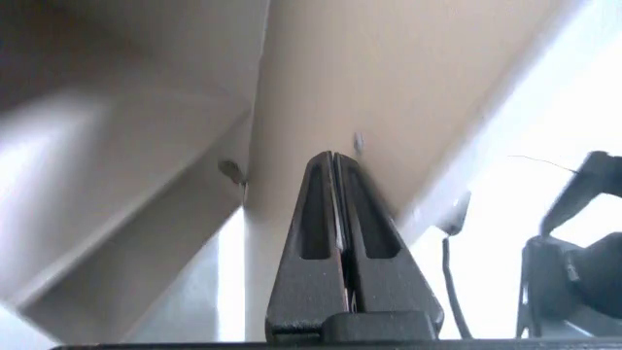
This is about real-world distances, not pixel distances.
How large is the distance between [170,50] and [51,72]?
6.69 inches

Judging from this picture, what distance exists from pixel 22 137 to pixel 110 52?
206 mm

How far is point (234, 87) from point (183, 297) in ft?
1.468

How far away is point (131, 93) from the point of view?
18.41 inches

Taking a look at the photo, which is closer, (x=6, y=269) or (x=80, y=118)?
(x=6, y=269)

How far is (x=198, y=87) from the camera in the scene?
513 mm

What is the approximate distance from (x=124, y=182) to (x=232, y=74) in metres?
0.221

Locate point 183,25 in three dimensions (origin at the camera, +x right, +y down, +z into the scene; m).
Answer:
(-0.187, -0.225, 0.463)

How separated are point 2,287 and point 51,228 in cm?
6.3

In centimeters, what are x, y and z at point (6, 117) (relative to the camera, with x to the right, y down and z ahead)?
(-38.1, -7.6, 39.1)

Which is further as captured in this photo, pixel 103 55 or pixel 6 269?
pixel 103 55

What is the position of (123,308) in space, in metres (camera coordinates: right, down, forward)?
(-0.306, 0.216, 0.513)

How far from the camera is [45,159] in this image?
36.8 cm

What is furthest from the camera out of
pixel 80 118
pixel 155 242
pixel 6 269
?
pixel 155 242

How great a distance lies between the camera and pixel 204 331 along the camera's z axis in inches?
26.12

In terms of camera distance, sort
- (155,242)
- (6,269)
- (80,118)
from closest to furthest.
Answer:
(6,269) → (80,118) → (155,242)

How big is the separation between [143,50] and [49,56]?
131 mm

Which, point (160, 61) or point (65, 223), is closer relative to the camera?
point (65, 223)

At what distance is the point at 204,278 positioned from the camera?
0.697 meters

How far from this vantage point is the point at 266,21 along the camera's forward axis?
15.89 inches

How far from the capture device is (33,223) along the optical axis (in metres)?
0.320

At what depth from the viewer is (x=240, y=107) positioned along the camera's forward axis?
511 mm

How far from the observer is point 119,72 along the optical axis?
0.489 m
